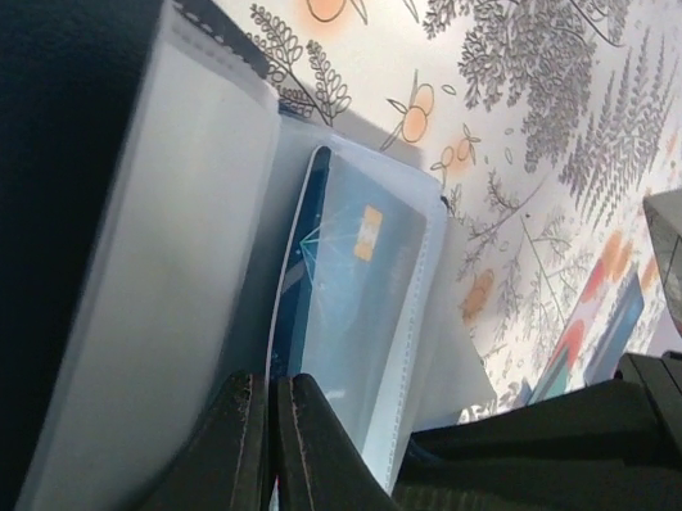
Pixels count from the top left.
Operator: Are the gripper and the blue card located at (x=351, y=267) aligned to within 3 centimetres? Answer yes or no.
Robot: yes
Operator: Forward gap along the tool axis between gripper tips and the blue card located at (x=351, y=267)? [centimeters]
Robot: 4.0 centimetres
